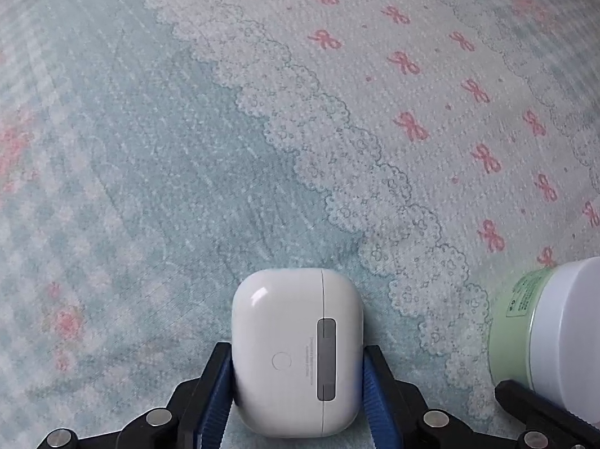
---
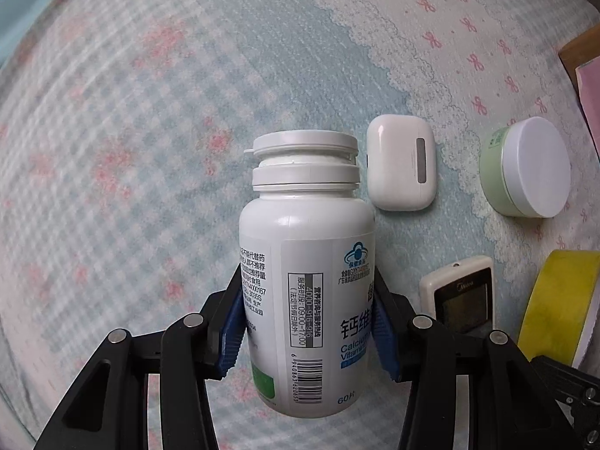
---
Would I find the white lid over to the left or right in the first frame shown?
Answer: right
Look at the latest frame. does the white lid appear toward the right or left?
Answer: right
